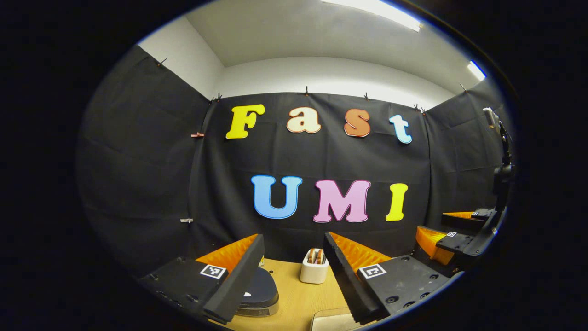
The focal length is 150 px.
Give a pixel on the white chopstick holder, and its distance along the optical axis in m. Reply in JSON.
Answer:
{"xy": [314, 269], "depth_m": 0.500}

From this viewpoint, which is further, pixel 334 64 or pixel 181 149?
pixel 334 64

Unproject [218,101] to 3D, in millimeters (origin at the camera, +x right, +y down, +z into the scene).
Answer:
(-726, -697, 1158)

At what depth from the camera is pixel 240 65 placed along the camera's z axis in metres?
1.29

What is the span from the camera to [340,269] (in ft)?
0.23

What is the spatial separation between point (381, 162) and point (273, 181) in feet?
2.45

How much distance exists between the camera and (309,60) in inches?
46.91

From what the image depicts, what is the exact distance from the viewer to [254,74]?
1.23 meters

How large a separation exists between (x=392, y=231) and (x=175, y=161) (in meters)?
1.62

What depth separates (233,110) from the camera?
43.28 inches

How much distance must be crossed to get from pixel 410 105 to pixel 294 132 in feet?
3.83

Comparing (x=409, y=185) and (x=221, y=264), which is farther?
(x=409, y=185)

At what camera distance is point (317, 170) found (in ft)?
3.04

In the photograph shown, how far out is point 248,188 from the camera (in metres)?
0.96

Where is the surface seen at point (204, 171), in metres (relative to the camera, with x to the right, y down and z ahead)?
(-0.711, 0.046, 1.015)

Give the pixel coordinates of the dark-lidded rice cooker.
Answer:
(259, 292)

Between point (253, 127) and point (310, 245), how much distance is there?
40.23 inches

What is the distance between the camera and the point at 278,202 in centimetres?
91.1

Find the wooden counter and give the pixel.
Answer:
[298,293]
